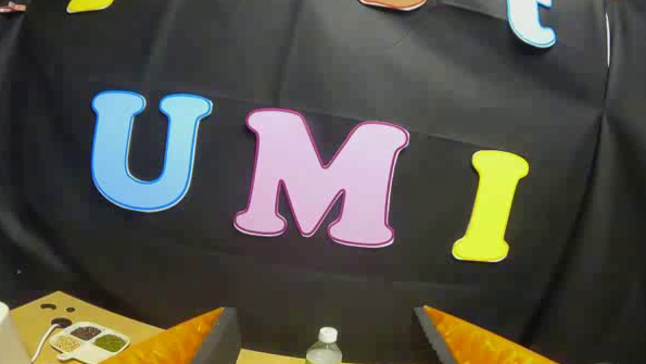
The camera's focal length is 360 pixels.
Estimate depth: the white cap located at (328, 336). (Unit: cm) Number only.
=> 53.5
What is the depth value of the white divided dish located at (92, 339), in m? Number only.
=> 0.615
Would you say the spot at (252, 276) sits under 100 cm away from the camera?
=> Yes
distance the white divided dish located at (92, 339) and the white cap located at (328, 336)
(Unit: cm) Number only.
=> 55.9
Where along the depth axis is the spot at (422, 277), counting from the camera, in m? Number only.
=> 0.800
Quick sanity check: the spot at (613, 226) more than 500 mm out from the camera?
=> Yes
